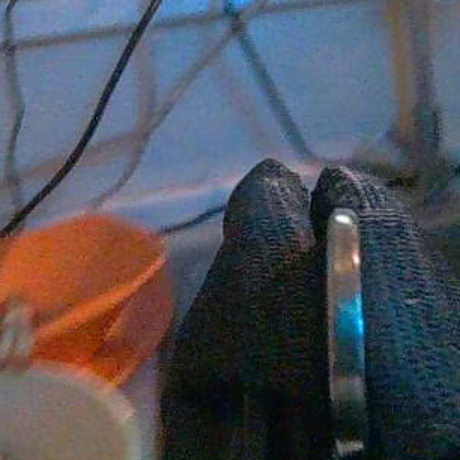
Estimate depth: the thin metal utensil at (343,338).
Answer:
Approx. 60 mm
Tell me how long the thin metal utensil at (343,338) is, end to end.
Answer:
Approx. 27 mm
